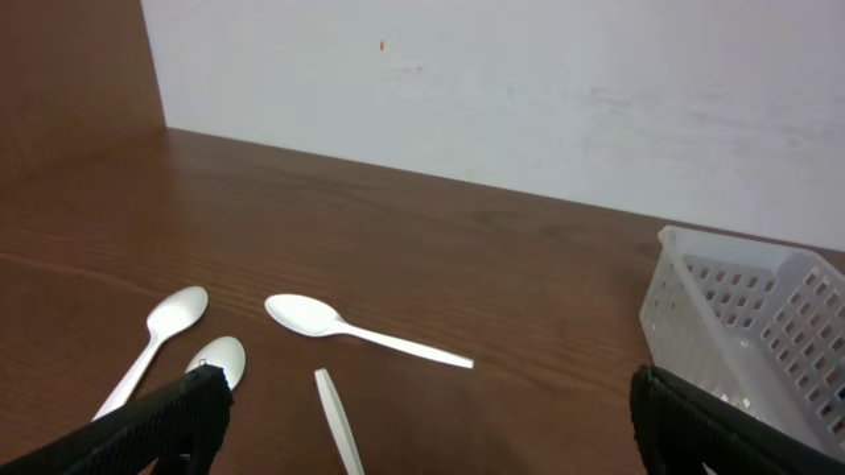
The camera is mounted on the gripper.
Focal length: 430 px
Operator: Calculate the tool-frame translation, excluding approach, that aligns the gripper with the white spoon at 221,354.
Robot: left by 14.8 centimetres; down by 14.0 centimetres
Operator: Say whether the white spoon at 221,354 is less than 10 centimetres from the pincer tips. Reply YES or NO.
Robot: NO
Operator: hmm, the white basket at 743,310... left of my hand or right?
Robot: right
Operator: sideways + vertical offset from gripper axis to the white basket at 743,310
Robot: right by 28.7 centimetres; down by 15.3 centimetres
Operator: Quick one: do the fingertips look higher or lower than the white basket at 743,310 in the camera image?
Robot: lower
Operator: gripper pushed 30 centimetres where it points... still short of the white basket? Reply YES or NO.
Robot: NO
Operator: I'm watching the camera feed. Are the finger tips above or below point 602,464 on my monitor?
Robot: above
